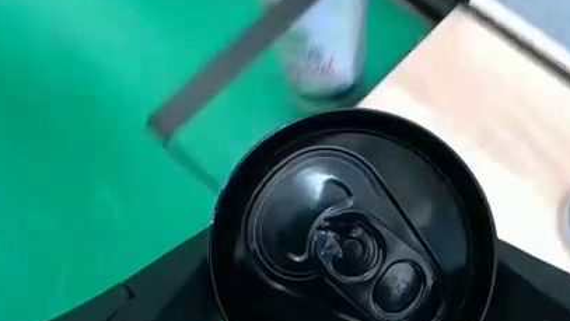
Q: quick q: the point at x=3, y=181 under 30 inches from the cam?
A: Yep
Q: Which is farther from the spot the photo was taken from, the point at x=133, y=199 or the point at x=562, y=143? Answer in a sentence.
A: The point at x=133, y=199 is further away.
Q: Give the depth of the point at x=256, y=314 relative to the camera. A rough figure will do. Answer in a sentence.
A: It's roughly 4 inches from the lens.
